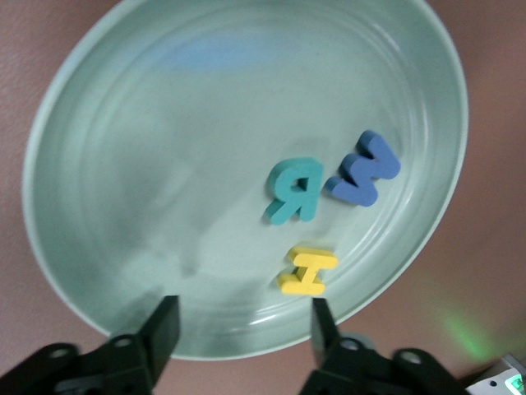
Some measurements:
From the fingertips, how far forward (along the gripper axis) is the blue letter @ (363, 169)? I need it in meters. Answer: 0.009 m
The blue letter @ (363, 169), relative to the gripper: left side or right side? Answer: right
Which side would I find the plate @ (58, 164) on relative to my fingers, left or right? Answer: left
